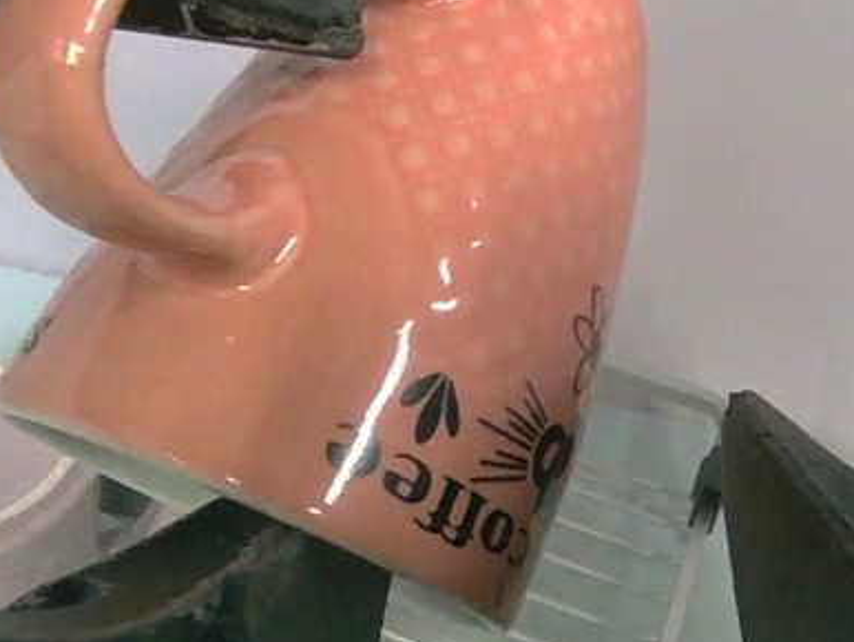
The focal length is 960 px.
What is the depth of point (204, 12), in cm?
9.3
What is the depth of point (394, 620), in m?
0.435
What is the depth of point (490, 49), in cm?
10.8
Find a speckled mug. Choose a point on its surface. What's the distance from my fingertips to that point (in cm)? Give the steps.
Where the fingertips would meet: pixel (559, 410), depth ≈ 14.9 cm
Speckled mug: pixel (310, 350), depth ≈ 9.5 cm
Ahead = object depth − fingertip depth = 9.5 − 14.9 = -5.4 cm
Right of the fingertips ≈ -2.4 cm
Down from the fingertips ≈ -1.2 cm
Straight-line distance = √(ahead² + right² + down²) = √((-5.4)² + (-2.4)² + (-1.2)²) = 6.0 cm
